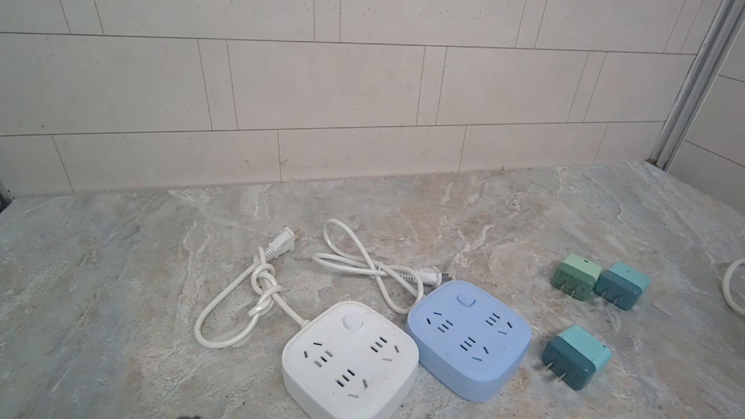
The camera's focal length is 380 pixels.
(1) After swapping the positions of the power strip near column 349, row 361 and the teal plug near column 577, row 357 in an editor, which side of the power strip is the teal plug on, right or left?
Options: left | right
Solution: left
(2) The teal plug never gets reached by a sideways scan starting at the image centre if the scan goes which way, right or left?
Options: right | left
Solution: left
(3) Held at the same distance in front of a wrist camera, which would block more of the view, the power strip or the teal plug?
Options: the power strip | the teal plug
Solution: the power strip
